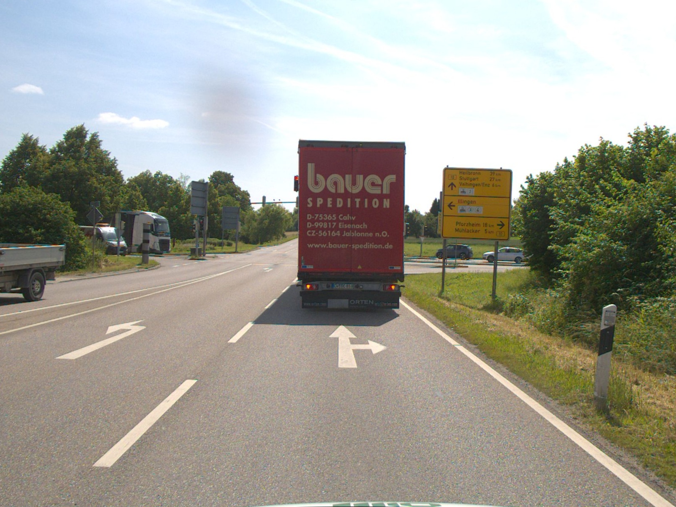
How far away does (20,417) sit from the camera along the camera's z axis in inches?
235

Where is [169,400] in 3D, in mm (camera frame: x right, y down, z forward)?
(-1668, 1387, 6786)

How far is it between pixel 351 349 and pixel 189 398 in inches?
155

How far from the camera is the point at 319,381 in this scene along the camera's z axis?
791 centimetres

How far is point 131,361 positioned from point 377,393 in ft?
11.5

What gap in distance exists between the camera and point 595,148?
23.2 metres

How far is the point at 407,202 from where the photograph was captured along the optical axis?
15859 millimetres

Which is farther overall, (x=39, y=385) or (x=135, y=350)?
(x=135, y=350)

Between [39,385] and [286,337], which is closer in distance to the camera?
[39,385]

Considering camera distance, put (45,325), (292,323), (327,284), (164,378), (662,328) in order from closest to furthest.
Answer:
1. (164,378)
2. (662,328)
3. (45,325)
4. (292,323)
5. (327,284)

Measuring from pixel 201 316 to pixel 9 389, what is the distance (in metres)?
7.70

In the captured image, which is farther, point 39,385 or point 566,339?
point 566,339

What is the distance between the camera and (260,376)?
811 cm

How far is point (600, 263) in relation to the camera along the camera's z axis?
50.3 ft

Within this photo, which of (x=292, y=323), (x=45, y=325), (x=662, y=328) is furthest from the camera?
(x=292, y=323)

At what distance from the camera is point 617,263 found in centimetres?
1494

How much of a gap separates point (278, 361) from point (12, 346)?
153 inches

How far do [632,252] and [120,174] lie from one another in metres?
48.4

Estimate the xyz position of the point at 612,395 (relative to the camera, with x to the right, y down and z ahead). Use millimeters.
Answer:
(2691, 1328, 6647)

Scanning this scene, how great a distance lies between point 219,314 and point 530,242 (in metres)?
15.0

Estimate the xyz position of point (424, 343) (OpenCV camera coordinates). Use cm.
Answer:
(143, 142, 1120)

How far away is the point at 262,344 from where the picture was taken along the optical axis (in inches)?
431

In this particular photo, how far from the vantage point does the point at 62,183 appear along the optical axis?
2027 inches
